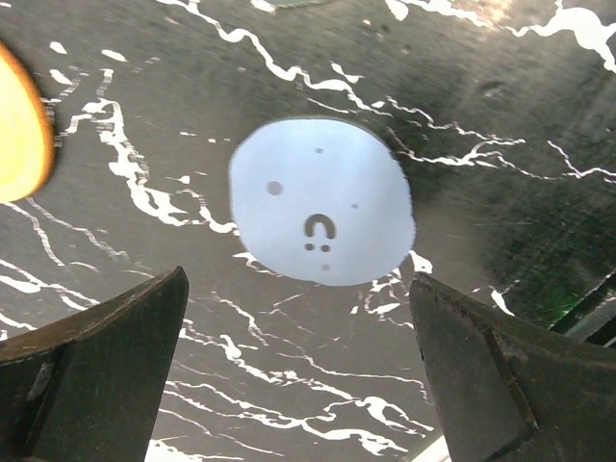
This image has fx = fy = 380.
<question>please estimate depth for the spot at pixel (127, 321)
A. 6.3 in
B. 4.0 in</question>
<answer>B</answer>
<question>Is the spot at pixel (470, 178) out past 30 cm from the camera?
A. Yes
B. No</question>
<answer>B</answer>
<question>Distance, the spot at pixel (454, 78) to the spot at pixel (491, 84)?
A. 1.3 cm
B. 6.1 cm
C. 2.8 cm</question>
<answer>A</answer>
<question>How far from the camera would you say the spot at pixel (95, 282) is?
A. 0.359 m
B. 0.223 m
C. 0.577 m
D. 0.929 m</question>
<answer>B</answer>
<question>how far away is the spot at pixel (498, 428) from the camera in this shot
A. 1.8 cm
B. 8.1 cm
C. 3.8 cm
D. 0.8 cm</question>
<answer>B</answer>
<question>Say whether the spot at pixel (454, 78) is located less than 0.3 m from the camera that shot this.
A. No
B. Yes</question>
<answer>B</answer>
